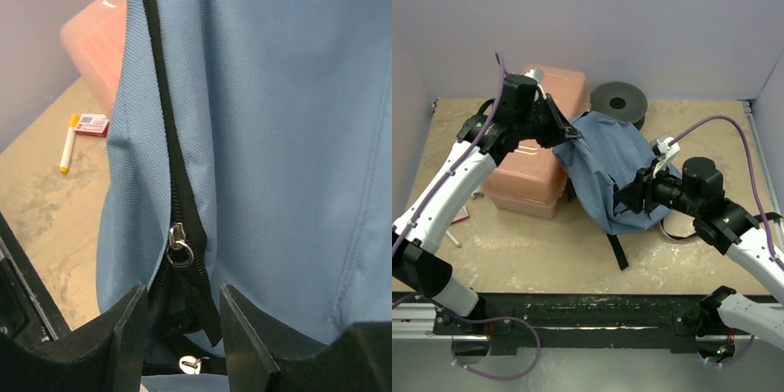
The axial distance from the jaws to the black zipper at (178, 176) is 0.029m.
